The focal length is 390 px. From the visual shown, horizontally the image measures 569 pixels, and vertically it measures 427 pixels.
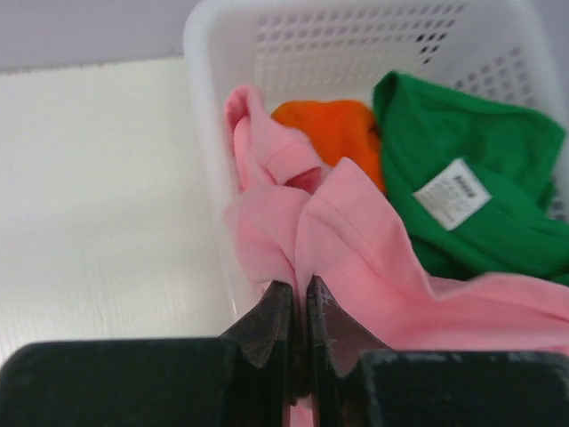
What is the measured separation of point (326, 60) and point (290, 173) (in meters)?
0.156

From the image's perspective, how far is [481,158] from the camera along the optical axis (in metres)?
0.252

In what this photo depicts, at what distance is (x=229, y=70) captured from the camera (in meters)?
0.259

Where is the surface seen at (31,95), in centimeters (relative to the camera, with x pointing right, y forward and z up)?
(-19.5, 30.8, 9.1)

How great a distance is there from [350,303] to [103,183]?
0.783 ft

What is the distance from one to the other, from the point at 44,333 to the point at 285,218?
0.802ft

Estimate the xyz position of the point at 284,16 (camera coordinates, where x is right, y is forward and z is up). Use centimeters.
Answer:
(0.0, 24.9, 12.6)

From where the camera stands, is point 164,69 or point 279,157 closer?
point 279,157

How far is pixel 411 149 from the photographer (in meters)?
0.230

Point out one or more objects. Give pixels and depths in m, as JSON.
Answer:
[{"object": "pink shirt", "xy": [349, 231], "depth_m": 0.152}, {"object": "basket", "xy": [207, 53], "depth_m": 0.234}]

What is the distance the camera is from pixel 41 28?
0.264 meters

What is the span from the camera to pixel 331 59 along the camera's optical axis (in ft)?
0.970

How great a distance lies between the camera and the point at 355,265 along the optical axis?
15.4cm

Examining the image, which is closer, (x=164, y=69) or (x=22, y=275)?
(x=22, y=275)

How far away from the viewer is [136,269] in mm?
307

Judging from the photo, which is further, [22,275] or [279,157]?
[22,275]

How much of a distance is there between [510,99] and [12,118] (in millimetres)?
392

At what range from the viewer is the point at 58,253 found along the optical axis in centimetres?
29.9
